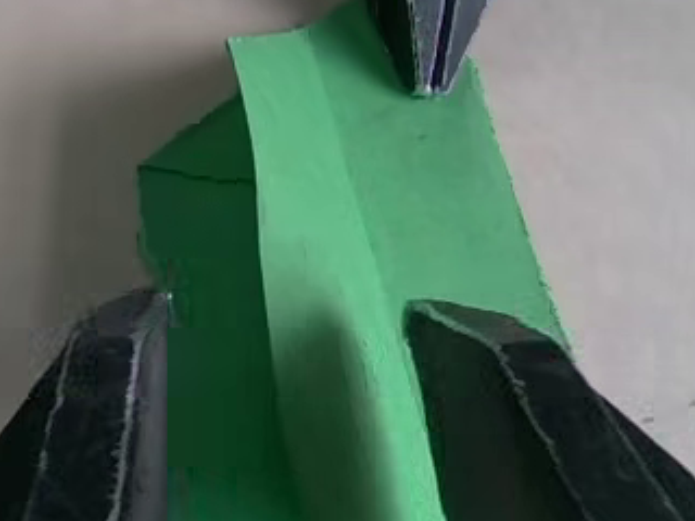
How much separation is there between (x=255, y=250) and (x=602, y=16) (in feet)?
0.39

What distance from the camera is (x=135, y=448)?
6.7 cm

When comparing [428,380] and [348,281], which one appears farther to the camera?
[348,281]

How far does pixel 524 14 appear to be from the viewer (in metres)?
0.20

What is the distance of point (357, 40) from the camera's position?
0.17m

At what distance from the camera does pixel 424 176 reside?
0.16m

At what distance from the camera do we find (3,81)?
14.1 cm

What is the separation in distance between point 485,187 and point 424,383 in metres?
0.07

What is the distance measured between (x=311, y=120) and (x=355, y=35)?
0.03 metres

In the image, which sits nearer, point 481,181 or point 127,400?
point 127,400

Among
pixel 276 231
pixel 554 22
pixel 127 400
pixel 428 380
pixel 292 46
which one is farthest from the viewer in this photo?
pixel 554 22

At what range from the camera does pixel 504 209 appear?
16.0cm

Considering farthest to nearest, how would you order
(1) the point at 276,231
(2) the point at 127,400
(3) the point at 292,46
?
1. (3) the point at 292,46
2. (1) the point at 276,231
3. (2) the point at 127,400

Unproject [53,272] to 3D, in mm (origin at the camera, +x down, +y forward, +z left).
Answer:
(2, 127, 45)

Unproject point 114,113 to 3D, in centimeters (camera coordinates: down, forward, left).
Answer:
(-2.6, 14.5, 4.1)

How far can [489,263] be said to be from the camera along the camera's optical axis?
151 millimetres

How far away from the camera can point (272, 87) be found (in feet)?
0.48

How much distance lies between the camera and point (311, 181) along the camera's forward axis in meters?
0.14

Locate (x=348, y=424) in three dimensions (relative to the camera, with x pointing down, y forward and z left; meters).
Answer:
(0.022, 0.117, 0.000)

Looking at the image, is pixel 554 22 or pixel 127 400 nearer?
pixel 127 400

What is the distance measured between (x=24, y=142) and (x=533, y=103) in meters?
0.10

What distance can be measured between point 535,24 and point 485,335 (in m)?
0.13

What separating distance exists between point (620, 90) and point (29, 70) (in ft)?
0.42
